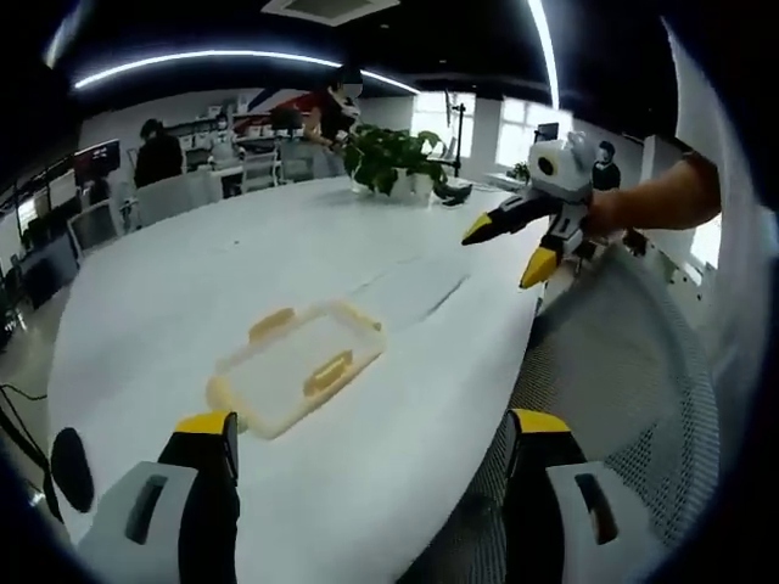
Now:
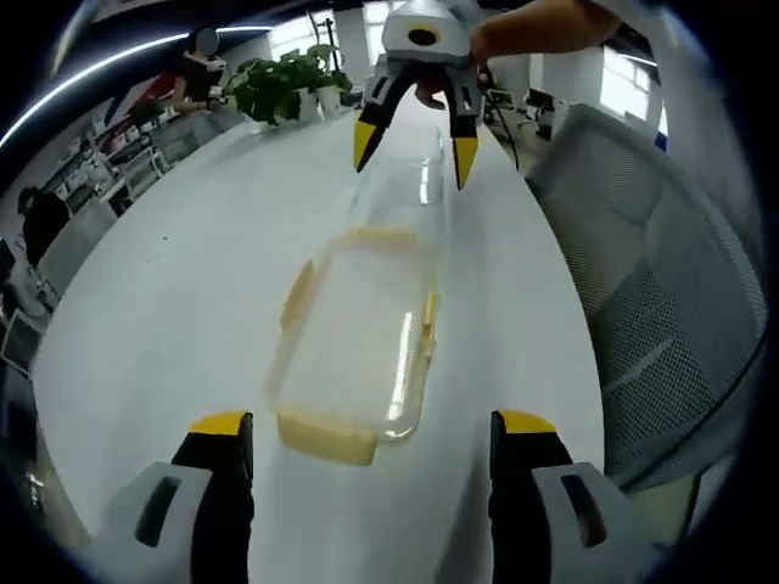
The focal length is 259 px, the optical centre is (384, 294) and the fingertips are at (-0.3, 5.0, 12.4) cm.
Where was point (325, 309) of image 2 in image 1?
[283, 343]
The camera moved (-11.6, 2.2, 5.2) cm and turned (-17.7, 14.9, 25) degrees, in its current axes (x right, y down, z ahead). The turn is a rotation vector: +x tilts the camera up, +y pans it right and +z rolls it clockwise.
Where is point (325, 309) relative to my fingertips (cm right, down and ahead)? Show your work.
In image 1: (283, 343)
Lens distortion: small
Corrected for the turn = (283, 343) rotated by (17.7, -14.9, -25) degrees = (220, 323)
Shift in x = 220 - 325 = -105 px
Pixels from centre = 220 - 384 = -164 px
Depth = (focal length × move right - pixels from centre × move ahead) / shift = (259 × (-11.6) - (-164) × 5.2) / (-105) = (-3004.4 - (-852.8)) / (-105) = -2151.6 / (-105) = 20.5 cm
Right of the camera ≈ -4.8 cm
Down from the camera ≈ 1.3 cm
Offset = (right, down, depth) - fingertips = (-4.8, 1.3, 20.5) - (-0.3, 5.0, 12.4) = (-4.5, -3.7, 8.1) cm
Is that point where the fingertips would close? no
